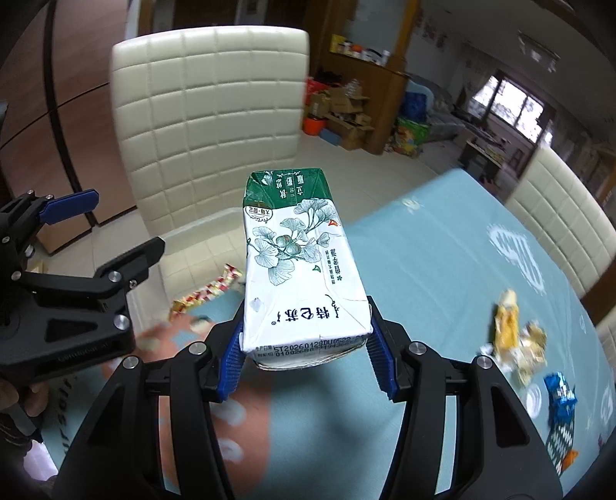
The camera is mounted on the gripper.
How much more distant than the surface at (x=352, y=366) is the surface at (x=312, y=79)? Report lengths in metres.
1.716 m

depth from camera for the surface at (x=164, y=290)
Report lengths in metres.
0.472 m

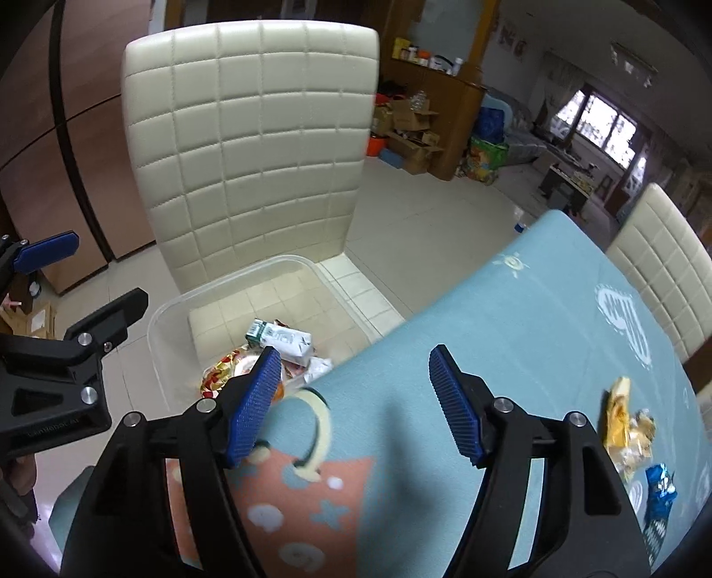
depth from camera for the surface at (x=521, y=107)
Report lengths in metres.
3.431 m

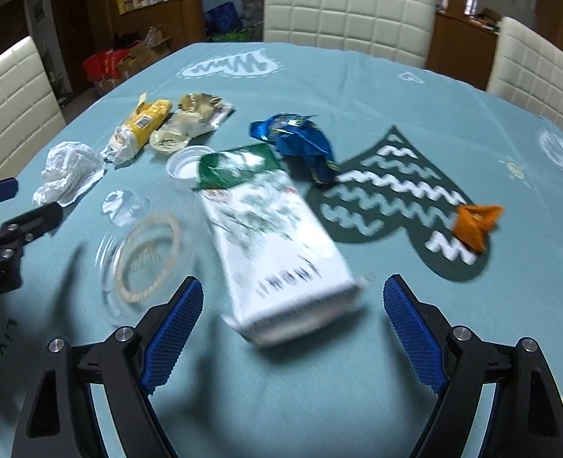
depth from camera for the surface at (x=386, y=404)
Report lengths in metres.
0.102 m

